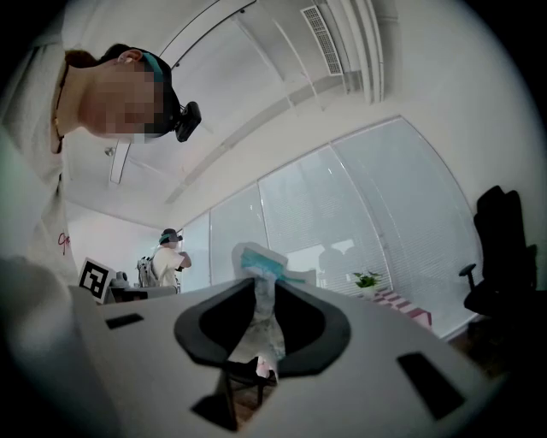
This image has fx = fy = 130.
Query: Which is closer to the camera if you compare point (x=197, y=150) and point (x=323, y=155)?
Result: point (x=323, y=155)
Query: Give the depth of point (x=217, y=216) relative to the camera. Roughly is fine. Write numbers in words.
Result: seven feet
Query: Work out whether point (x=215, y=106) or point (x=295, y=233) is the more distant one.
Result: point (x=215, y=106)
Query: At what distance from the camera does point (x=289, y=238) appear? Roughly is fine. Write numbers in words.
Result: four feet
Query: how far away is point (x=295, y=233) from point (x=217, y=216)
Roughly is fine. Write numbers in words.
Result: five feet
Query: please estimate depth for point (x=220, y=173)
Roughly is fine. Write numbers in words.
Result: eight feet
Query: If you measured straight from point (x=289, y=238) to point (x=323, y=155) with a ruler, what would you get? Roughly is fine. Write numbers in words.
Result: four feet
